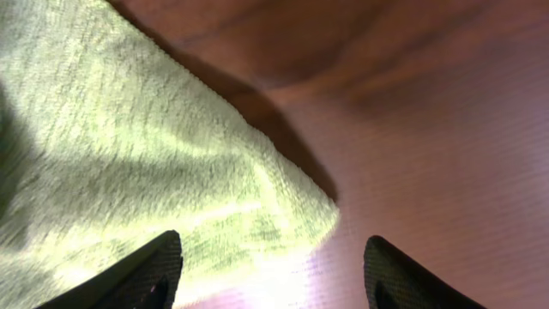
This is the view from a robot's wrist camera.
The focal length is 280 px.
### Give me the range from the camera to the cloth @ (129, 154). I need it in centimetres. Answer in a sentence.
The picture puts the cloth @ (129, 154) at a depth of 13.7 cm.

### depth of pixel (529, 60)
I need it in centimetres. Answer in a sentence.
In camera coordinates, pixel (529, 60) has a depth of 13.2 cm.

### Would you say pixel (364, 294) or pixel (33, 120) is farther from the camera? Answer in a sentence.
Of pixel (364, 294) and pixel (33, 120), the one sitting further away is pixel (364, 294).

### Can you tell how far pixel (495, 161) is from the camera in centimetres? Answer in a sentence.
From the viewpoint of this photo, pixel (495, 161) is 14.5 cm away.

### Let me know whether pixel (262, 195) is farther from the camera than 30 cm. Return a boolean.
False

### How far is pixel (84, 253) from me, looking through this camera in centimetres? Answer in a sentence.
Relative to the camera, pixel (84, 253) sits at a depth of 15.9 cm.

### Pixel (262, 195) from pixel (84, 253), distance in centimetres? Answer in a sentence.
Between pixel (262, 195) and pixel (84, 253), the distance is 11.4 cm.

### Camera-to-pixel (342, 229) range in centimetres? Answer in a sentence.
In this image, the depth of pixel (342, 229) is roughly 15.8 cm.

